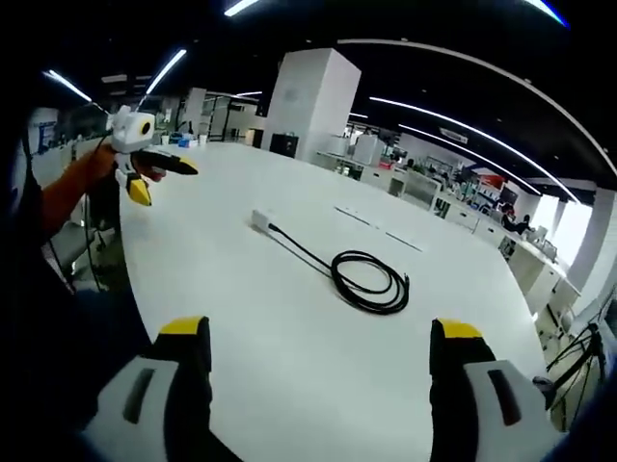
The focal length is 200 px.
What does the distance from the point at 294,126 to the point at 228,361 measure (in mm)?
3074

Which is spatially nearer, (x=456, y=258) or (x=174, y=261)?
(x=174, y=261)

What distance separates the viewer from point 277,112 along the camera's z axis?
2802 millimetres

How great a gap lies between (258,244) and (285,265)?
2.80 inches

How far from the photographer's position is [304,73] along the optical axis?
2377 millimetres

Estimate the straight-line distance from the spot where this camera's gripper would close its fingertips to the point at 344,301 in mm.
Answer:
167

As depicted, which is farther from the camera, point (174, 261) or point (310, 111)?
point (310, 111)

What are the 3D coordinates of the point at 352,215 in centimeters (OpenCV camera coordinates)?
(10.2, -5.2, 62.9)

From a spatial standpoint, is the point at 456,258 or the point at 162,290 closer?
the point at 162,290

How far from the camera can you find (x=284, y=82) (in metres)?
2.581

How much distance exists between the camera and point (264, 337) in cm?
20.0

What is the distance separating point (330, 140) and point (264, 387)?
294.2cm

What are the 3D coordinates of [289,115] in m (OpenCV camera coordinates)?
(-0.461, -1.767, 2.706)

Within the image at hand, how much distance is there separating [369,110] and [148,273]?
248.60 inches

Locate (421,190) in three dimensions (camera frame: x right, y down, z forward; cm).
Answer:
(116.2, -47.4, 207.3)

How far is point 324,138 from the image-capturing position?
2.903 metres

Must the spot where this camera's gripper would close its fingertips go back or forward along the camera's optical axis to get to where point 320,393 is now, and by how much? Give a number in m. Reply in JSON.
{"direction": "forward", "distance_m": 0.025}

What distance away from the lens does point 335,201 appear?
716 mm

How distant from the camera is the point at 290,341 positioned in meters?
0.205

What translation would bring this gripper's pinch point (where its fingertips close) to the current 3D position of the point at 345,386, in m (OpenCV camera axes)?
(0.015, 0.106, 0.036)

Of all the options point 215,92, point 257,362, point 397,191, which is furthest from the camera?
point 215,92

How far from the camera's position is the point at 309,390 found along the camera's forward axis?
0.505 ft

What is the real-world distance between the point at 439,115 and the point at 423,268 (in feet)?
16.204

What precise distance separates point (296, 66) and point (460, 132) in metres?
4.621

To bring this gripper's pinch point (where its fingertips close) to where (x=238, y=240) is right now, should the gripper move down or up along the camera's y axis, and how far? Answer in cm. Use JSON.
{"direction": "up", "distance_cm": 3.9}

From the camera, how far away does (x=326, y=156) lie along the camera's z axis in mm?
2836

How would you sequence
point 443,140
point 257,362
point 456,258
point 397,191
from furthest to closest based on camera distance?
point 443,140
point 397,191
point 456,258
point 257,362
